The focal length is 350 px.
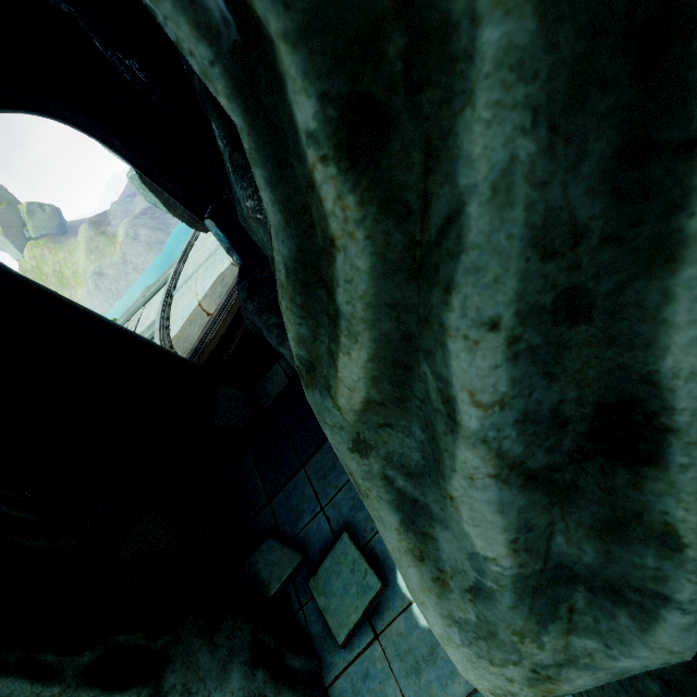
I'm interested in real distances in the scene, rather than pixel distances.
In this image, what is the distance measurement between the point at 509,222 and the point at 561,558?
683mm

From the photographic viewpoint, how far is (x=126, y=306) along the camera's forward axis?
159ft

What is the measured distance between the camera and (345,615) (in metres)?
3.80

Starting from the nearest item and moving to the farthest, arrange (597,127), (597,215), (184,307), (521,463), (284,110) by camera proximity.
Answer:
1. (597,127)
2. (597,215)
3. (284,110)
4. (521,463)
5. (184,307)

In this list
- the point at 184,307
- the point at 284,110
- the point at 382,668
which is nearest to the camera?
the point at 284,110

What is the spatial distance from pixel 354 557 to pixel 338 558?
9.7 inches

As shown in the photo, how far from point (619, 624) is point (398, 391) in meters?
0.62

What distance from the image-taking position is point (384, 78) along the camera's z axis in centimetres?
44

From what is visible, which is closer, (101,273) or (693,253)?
(693,253)

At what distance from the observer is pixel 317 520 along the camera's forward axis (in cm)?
483

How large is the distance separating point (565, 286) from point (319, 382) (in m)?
0.62

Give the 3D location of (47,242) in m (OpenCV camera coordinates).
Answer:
(-51.47, -18.15, 59.56)

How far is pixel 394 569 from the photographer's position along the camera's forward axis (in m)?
3.86

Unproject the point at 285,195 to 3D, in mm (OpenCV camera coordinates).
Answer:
(-123, -299, 682)

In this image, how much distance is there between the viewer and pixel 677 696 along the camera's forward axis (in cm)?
90

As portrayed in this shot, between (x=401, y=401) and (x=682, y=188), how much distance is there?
1.82ft

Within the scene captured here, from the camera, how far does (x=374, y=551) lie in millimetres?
4102

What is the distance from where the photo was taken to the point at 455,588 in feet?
2.78

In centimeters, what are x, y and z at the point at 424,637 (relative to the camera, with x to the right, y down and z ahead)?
(73, 277, 334)

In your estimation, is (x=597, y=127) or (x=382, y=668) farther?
(x=382, y=668)

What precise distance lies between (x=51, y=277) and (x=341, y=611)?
7591 centimetres

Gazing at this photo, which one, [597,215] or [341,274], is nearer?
[597,215]

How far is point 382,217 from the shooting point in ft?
1.81
